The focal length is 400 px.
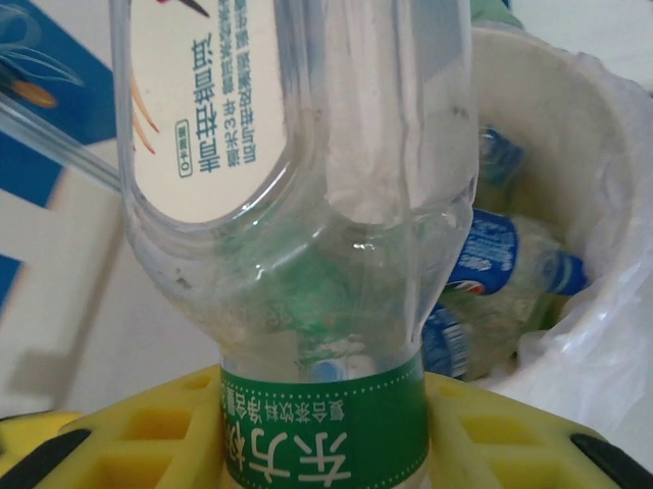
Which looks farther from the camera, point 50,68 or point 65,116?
point 65,116

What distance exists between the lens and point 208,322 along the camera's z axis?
0.071 metres

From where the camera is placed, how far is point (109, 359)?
0.717 meters

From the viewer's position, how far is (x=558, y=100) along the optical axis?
245 millimetres

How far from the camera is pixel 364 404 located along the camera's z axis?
63 millimetres

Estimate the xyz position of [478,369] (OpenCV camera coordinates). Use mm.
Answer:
(95, 77, 247)

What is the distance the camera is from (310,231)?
0.211ft

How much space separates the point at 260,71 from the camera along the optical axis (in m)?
0.063

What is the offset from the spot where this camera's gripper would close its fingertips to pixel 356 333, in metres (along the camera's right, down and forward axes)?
(0.004, -0.019, -0.029)

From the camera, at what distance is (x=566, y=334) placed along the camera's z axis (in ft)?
0.548

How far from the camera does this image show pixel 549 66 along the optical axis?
23.5 cm

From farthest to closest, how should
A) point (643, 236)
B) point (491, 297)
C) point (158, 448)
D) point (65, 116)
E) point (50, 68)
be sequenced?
point (65, 116)
point (50, 68)
point (491, 297)
point (643, 236)
point (158, 448)

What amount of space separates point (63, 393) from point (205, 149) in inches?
33.99

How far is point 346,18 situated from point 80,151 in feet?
2.989

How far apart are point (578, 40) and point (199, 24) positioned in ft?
1.722

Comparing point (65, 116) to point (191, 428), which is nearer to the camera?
point (191, 428)

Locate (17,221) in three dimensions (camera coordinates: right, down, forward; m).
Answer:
(-0.562, -0.042, 0.727)

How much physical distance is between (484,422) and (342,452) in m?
0.027

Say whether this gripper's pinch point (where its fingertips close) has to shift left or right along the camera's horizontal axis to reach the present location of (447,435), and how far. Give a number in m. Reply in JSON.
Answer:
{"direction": "right", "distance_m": 0.018}

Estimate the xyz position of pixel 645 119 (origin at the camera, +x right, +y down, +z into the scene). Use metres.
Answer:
(0.151, -0.059, 0.187)

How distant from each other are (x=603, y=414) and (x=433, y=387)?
6.57 inches

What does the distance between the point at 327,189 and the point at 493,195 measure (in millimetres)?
309

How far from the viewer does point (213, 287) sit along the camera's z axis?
6.8 cm

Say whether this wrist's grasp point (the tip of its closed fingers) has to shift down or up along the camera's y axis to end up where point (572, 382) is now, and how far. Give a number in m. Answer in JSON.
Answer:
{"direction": "down", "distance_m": 0.024}

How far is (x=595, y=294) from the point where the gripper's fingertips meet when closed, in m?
0.139

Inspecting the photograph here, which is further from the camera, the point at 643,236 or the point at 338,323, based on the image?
the point at 643,236

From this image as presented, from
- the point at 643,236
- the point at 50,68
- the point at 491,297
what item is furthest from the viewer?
the point at 50,68
